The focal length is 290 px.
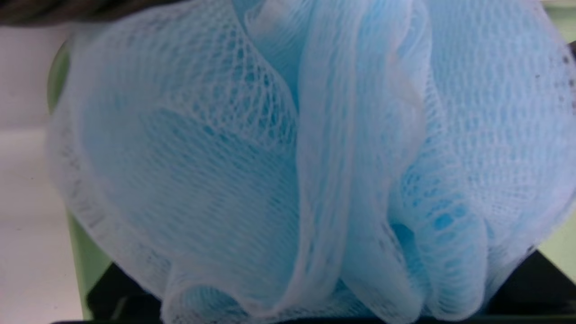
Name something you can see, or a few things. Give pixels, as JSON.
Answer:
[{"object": "puff", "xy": [288, 157]}]

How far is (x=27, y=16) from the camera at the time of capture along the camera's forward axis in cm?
12.1

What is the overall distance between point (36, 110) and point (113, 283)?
110 mm

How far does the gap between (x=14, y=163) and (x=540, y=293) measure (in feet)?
0.636

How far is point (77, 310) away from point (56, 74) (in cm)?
11.3

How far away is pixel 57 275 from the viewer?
5.46 inches

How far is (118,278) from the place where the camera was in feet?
0.215

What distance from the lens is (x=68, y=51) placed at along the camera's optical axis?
0.127 m

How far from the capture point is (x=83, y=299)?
5.56 inches

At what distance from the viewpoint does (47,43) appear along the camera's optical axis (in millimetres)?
127

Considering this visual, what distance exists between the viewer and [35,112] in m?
0.130

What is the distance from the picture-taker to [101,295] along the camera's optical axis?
63mm

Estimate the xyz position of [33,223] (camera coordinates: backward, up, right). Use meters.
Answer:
(-0.135, -0.030, -0.118)

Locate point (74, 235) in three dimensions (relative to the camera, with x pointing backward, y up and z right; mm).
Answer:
(-137, -36, -101)

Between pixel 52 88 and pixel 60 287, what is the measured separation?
94 mm
